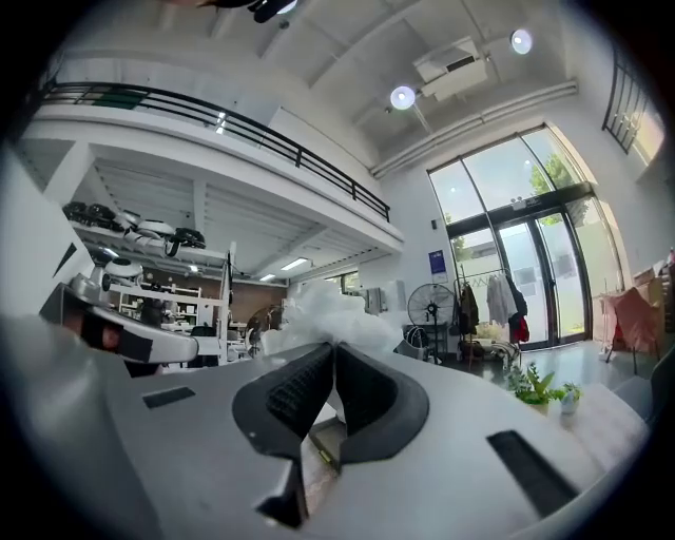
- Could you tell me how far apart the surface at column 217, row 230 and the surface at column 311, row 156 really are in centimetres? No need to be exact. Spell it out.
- two hundred thirty-three centimetres
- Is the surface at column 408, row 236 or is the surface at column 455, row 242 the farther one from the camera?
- the surface at column 408, row 236
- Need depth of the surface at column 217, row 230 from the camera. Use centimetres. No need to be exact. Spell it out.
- two hundred seventy-four centimetres
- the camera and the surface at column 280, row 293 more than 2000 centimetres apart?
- no
